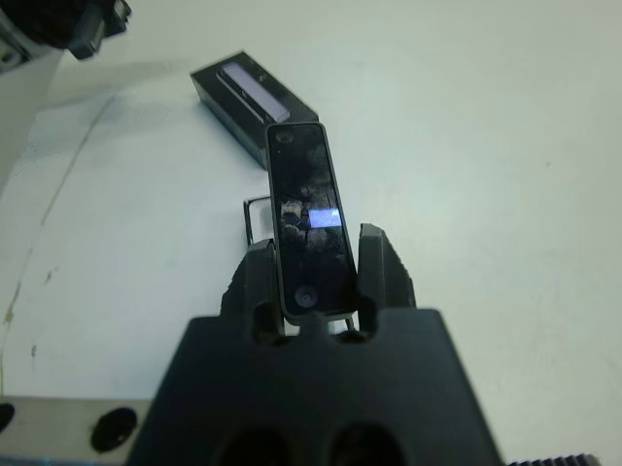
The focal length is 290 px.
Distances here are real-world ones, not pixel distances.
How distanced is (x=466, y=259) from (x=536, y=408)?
90mm

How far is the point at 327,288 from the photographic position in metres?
0.10

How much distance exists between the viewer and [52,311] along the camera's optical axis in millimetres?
178

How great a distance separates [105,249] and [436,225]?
0.23 m

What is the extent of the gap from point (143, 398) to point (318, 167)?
0.504ft

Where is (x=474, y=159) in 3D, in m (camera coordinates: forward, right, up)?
(0.231, 0.123, 0.072)

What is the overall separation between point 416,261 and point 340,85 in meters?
0.19

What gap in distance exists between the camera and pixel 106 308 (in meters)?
0.18

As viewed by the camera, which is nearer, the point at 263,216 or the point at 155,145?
the point at 263,216

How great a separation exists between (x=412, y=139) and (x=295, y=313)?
0.20 m

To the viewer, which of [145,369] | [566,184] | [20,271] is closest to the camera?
[145,369]

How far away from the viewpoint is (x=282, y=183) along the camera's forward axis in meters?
0.12

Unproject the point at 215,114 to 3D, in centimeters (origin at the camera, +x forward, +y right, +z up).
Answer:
(25.0, -9.2, 11.7)

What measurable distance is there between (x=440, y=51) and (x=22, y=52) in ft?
1.15

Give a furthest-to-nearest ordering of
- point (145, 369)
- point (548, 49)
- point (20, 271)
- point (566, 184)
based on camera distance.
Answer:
point (548, 49) > point (566, 184) > point (20, 271) > point (145, 369)

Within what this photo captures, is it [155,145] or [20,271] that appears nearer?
[20,271]

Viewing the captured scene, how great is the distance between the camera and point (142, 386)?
15.8 cm

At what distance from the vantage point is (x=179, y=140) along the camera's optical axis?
0.24 m

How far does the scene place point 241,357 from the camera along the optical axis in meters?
0.06

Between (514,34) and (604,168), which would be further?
(514,34)

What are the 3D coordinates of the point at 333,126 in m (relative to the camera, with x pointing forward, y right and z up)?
(0.249, 0.011, 0.106)

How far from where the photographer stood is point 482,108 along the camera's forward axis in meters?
0.26

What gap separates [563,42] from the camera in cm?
30.5
